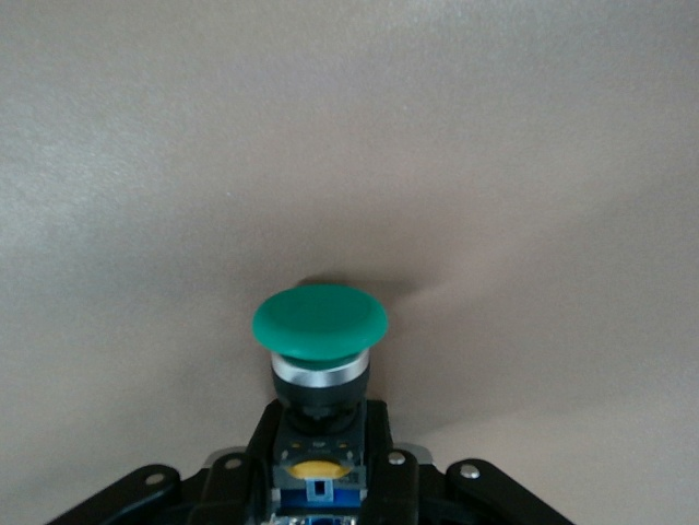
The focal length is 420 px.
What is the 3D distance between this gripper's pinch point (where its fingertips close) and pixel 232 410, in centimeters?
3.7

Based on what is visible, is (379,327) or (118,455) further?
(118,455)

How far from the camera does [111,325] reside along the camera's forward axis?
0.144m

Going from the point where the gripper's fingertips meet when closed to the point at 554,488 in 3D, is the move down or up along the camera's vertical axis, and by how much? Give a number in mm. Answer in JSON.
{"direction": "down", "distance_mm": 26}

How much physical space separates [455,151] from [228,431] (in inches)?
5.01

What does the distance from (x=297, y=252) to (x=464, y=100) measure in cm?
6.7

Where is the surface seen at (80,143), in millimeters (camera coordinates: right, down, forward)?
(-81, -36, 124)

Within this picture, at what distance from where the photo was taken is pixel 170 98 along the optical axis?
0.393ft

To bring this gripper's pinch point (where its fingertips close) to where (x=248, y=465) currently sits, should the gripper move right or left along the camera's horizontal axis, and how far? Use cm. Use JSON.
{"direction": "left", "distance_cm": 1.8}

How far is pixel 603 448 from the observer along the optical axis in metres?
0.160

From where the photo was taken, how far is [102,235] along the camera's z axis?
0.133m

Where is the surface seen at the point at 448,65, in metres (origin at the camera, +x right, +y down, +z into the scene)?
(0.026, -0.056, 0.117)

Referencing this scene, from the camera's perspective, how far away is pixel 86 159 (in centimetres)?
12.6

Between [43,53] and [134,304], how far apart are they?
7.7 cm

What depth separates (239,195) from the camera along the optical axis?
0.129m

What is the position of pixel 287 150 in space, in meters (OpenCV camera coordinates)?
(-0.019, -0.034, 0.125)

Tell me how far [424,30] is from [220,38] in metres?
0.056

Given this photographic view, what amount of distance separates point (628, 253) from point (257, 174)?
120 mm

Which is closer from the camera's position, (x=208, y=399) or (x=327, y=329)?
(x=327, y=329)

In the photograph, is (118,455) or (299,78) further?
(118,455)

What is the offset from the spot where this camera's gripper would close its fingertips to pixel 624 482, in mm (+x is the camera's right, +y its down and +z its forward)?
(118, 23, 2)

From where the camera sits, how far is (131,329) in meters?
0.144

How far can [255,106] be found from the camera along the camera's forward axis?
121mm

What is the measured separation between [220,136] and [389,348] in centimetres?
8.7

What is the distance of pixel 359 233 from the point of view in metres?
0.133
